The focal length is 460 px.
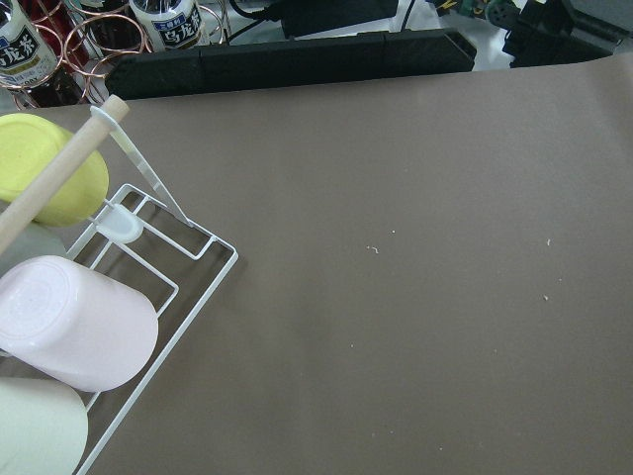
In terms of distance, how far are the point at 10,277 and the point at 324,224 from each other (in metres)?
0.260

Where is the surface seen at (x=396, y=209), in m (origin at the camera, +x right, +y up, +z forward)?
(0.077, 0.030, 0.448)

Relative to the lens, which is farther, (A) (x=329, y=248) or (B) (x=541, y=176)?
(B) (x=541, y=176)

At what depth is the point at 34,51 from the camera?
46.4 centimetres

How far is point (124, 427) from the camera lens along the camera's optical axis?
0.378m

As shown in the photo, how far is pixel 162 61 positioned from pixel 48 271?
276 millimetres

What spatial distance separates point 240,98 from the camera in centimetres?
49.3

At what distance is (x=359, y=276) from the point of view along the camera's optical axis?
424mm

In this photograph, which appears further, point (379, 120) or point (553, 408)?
point (379, 120)

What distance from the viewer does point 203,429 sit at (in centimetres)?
37.8

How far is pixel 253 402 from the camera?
0.386 metres

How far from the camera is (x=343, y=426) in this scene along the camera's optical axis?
0.380 meters

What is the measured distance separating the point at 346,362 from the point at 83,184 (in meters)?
0.252

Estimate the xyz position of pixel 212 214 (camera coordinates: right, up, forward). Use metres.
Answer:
(-0.101, 0.025, 0.445)

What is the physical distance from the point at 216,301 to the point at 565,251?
12.93 inches

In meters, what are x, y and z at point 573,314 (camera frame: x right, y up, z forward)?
(0.230, -0.066, 0.413)

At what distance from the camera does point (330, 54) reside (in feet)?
1.530

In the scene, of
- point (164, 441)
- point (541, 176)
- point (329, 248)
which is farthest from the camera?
point (541, 176)

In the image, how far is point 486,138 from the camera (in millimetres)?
477

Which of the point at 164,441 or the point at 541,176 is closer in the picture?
the point at 164,441

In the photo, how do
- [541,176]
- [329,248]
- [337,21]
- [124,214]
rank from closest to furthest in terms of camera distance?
[124,214]
[329,248]
[541,176]
[337,21]

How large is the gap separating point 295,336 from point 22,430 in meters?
0.211

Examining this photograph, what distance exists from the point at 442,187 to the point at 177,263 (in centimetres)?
26.6
